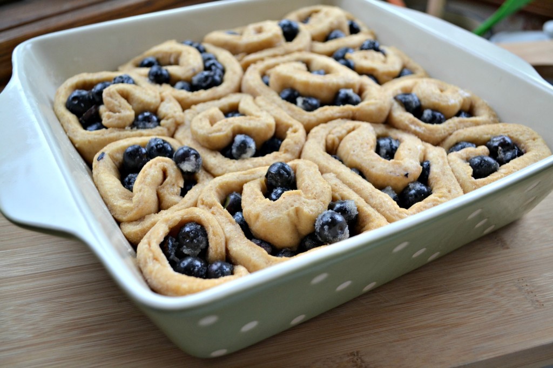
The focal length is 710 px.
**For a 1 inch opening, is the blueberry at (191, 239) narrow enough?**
Yes.

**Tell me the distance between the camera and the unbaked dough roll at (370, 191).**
Roughly 12.2 inches.

